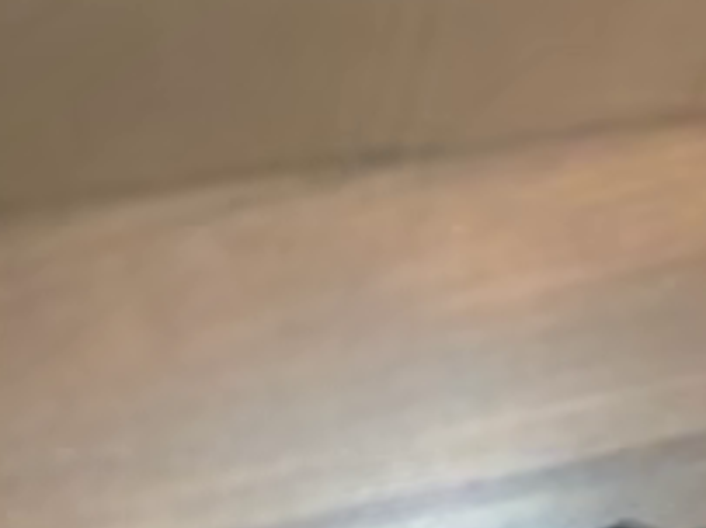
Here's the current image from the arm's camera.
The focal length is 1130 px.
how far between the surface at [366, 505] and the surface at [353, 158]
6.5 inches

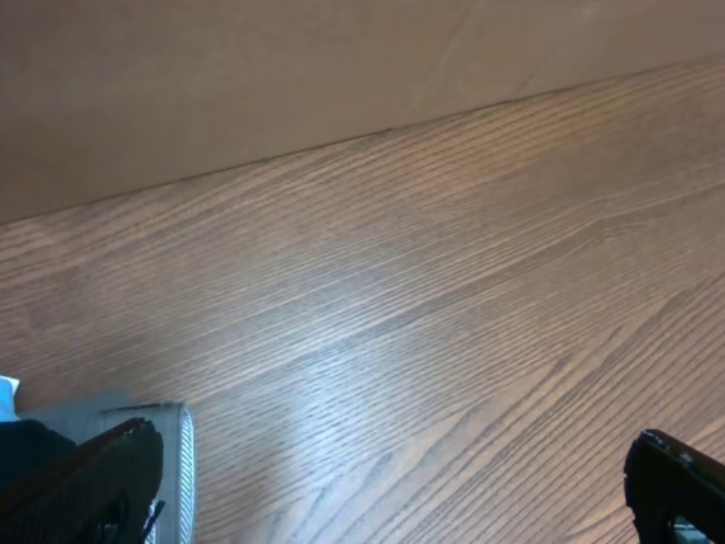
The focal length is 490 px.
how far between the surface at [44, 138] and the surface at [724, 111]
29.0 inches

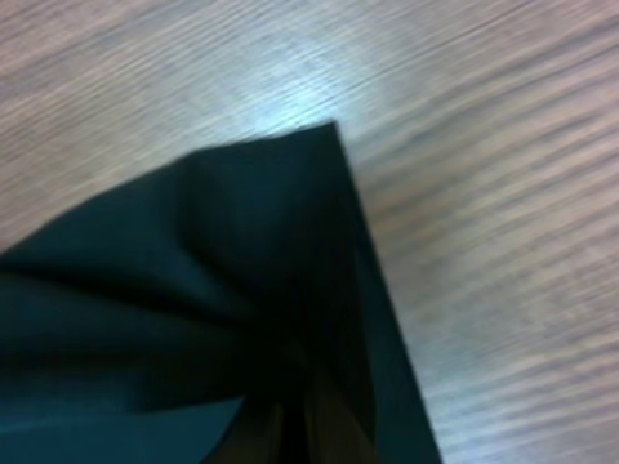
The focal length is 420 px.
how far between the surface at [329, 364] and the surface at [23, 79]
7.6 inches

